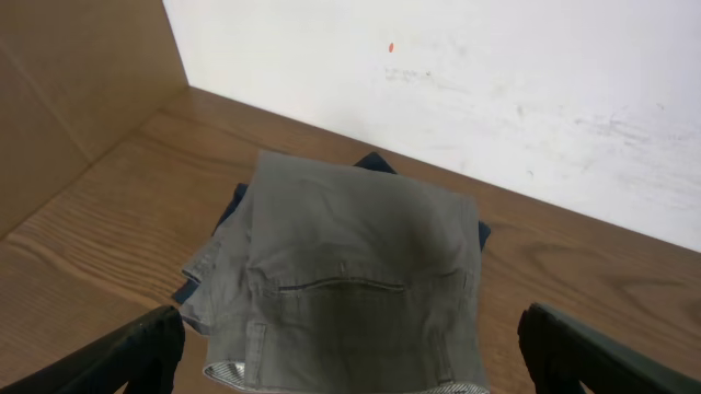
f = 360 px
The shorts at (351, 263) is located 27.0 cm from the end effector's fingertips.
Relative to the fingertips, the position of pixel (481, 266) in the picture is higher.
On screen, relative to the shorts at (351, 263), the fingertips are lower.
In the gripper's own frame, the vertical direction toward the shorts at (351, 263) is down.
